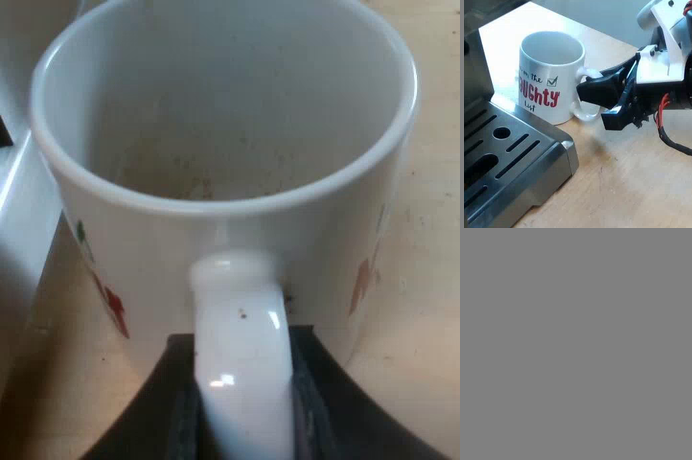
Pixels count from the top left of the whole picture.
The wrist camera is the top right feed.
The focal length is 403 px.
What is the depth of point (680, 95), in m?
0.391
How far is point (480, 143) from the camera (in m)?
0.426
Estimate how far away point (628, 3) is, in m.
1.356
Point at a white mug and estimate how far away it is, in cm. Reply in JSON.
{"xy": [550, 77], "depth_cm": 46.0}
